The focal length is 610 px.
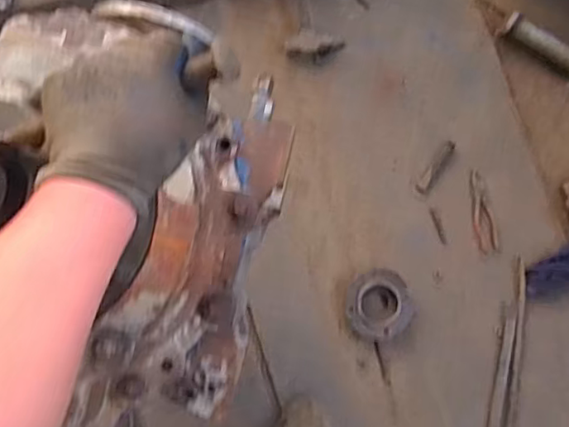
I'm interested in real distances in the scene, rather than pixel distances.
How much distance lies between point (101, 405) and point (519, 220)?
1.036 m

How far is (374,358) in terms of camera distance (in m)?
1.355

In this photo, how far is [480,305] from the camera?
137.8 cm

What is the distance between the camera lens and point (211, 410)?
28.28 inches

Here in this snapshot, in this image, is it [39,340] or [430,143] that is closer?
[39,340]

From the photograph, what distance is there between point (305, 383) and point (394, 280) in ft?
0.975

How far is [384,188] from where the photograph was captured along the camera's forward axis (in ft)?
4.581

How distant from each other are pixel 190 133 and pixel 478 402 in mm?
1139

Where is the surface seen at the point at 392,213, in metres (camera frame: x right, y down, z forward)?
(0.252, -0.003, 1.394)

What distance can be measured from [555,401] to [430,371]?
28.7 cm

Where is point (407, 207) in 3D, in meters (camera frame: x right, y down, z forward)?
(0.287, -0.016, 1.394)

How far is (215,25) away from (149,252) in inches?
37.57

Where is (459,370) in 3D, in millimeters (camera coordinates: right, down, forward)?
(393, 346, 1362)

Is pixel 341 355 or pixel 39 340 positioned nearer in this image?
pixel 39 340

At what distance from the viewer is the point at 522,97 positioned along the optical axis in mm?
1427

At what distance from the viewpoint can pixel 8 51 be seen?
0.563 meters

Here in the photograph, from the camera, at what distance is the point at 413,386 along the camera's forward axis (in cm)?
135.7

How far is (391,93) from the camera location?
4.709 feet

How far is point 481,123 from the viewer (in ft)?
4.644

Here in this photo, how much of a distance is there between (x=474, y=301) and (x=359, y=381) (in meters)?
0.315
